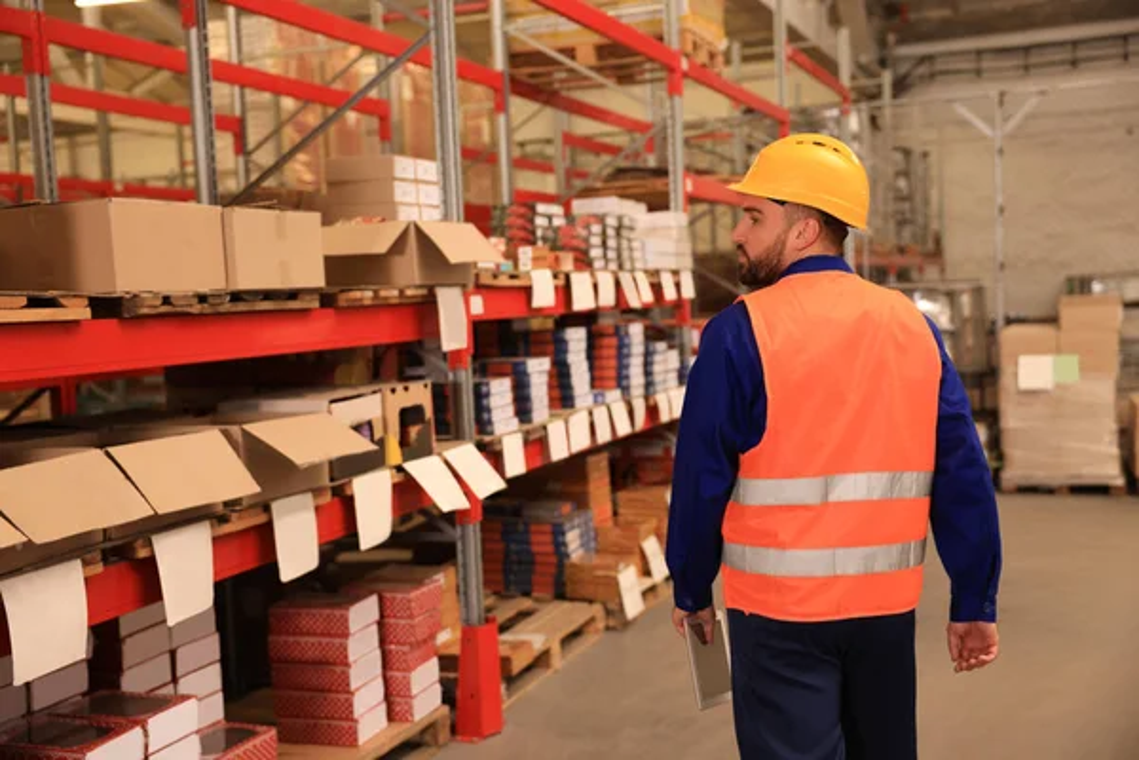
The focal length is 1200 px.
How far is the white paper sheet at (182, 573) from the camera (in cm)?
333.4
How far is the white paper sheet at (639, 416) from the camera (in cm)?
697.3
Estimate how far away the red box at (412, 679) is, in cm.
465.6
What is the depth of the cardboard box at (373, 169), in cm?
469.5
